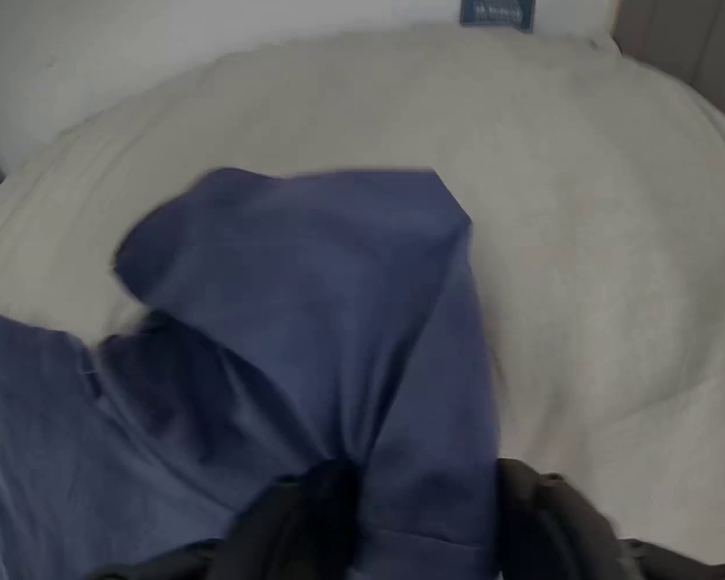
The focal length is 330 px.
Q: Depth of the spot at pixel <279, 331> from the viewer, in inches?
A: 5.1 inches
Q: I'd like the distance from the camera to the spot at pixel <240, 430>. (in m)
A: 0.124 meters
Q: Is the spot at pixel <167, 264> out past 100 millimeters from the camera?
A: Yes
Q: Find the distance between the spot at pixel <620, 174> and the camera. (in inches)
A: 6.0 inches
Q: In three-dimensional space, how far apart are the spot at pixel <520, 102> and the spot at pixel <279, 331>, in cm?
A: 23.7 centimeters
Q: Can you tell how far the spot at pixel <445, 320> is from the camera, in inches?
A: 4.8 inches
